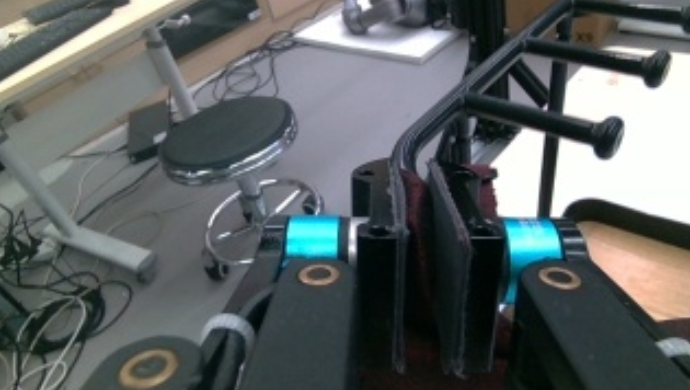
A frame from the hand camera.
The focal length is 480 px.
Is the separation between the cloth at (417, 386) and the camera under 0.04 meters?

no

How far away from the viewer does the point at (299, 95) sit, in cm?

208 centimeters

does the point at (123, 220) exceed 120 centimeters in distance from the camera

yes

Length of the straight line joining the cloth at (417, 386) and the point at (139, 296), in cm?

139 centimeters

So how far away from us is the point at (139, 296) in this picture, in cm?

133 centimeters

